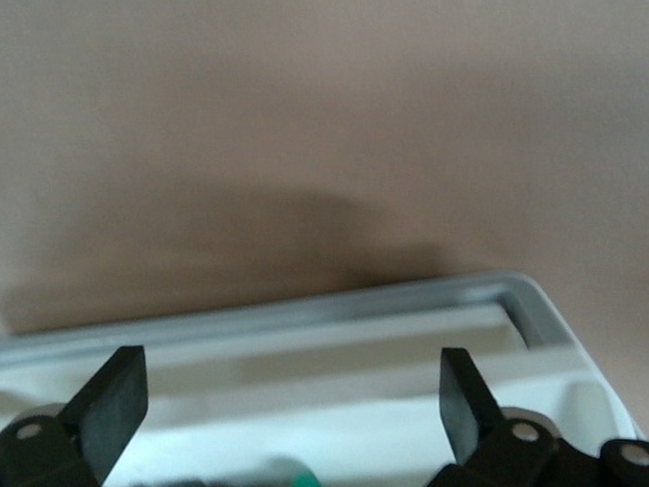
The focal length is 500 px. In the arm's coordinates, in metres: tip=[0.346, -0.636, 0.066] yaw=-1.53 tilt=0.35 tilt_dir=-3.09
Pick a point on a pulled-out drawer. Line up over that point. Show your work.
Pulled-out drawer: at (295, 324)
Going straight down, the gripper lands at: (301, 250)
Gap right in the picture ≈ -0.004 m
Gap up in the picture ≈ -0.029 m
Picture right, in the arm's axes = (cos(yaw), sin(yaw)) = (cos(-1.53), sin(-1.53)) = (0.041, -0.999)
Picture up, in the arm's axes = (-sin(yaw), cos(yaw)) = (0.999, 0.041)
Move = gap right × picture right + gap up × picture up = -0.004 × (0.041, -0.999) + (-0.029) × (0.999, 0.041) = (-0.029, 0.003) m
Goal = tip + move = (0.346, -0.636) + (-0.029, 0.003) = (0.317, -0.633) m
Length of the move = √((-0.029)² + 0.003²) = 0.029 m
Already lined up (within 0.02 m)? 0.029 ≥ 0.02, so no
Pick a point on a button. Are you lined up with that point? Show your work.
Button: at (282, 473)
Going straight down, the gripper lands at: (301, 250)
Gap right in the picture ≈ -0.010 m
Gap up in the picture ≈ -0.084 m
Picture right, in the arm's axes = (cos(yaw), sin(yaw)) = (cos(-1.53), sin(-1.53)) = (0.041, -0.999)
Picture up, in the arm's axes = (-sin(yaw), cos(yaw)) = (0.999, 0.041)
Move = gap right × picture right + gap up × picture up = -0.010 × (0.041, -0.999) + (-0.084) × (0.999, 0.041) = (-0.084, 0.007) m
Goal = tip + move = (0.346, -0.636) + (-0.084, 0.007) = (0.262, -0.629) m
Length of the move = √((-0.084)² + 0.007²) = 0.084 m
Lined up (within 0.02 m)? 0.084 ≥ 0.02, so no
